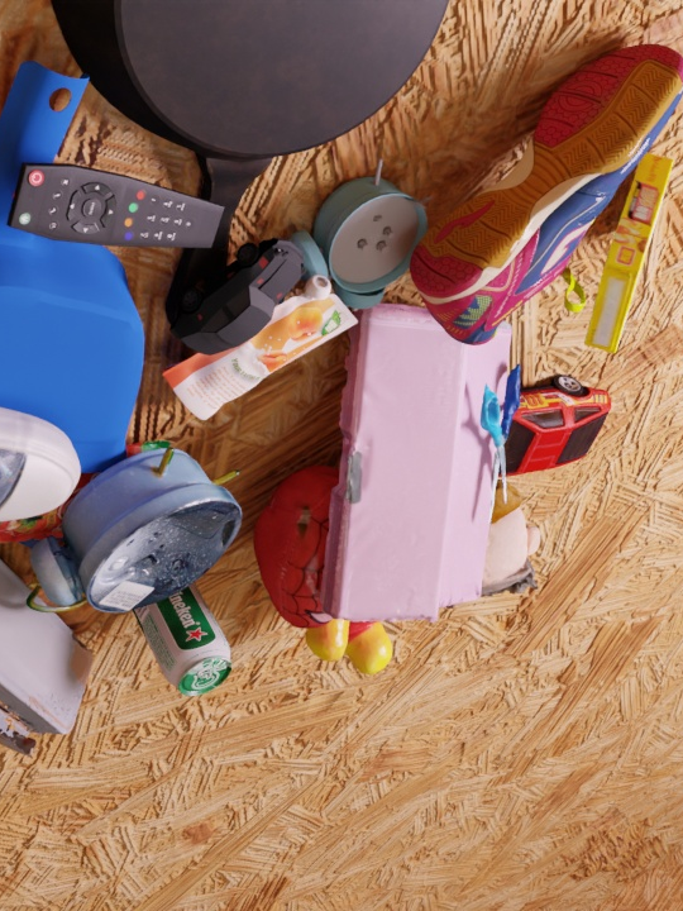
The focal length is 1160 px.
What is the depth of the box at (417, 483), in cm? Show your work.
Edges: (421, 307), (383, 622)
Real size parallel to the image plane ≈ 23.8 cm
Size in the image = √((421 - 383)² + (622 - 307)²) = 317 px
Depth = focal length · real size / size in the image = 1160 · 23.8 / 317 = 87.1 cm
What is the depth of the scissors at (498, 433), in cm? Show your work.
Edges: (511, 369), (511, 512)
Real size parallel to the image plane ≈ 11.3 cm
Size in the image = 512 - 369 = 143 px
Depth = focal length · real size / size in the image = 1160 · 11.3 / 143 = 91.7 cm
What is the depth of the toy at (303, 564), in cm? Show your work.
Edges: (301, 469), (366, 675)
Real size parallel to the image plane ≈ 17.6 cm
Size in the image = √((366 - 301)² + (675 - 469)²) = 216 px
Depth = focal length · real size / size in the image = 1160 · 17.6 / 216 = 94.5 cm
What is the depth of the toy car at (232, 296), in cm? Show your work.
Edges: (186, 346), (297, 248)
Real size parallel to the image plane ≈ 9.0 cm
Size in the image = √((297 - 186)² + (346 - 248)²) = 148 px
Depth = focal length · real size / size in the image = 1160 · 9.0 / 148 = 70.5 cm
